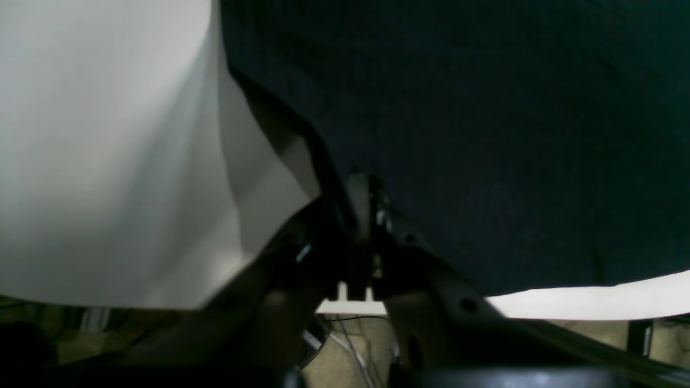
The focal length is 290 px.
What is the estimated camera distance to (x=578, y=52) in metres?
0.182

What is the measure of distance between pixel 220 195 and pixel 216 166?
0.051 feet

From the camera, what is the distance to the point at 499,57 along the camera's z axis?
17.4 centimetres

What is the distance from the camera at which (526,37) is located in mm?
177

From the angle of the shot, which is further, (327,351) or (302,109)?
(327,351)

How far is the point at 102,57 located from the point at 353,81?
13.3 cm

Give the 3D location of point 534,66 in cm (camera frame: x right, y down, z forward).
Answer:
(11.3, -8.0, 17.8)

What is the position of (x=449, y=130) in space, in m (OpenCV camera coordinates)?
(0.056, -0.038, 0.166)

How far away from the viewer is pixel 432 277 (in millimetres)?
69

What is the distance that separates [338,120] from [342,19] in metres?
0.057

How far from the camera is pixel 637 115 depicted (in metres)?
0.186

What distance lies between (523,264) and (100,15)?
27.1 centimetres

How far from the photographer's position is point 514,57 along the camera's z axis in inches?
6.94

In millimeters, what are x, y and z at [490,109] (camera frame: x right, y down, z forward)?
(82, -52, 171)

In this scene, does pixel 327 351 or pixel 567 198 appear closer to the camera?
pixel 567 198

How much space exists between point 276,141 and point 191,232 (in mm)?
63

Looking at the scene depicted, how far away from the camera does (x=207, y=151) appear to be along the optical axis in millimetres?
153

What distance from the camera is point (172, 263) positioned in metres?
0.146

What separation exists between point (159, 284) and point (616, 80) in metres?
0.294

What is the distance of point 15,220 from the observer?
0.460 ft

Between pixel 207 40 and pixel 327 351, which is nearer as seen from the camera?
pixel 207 40
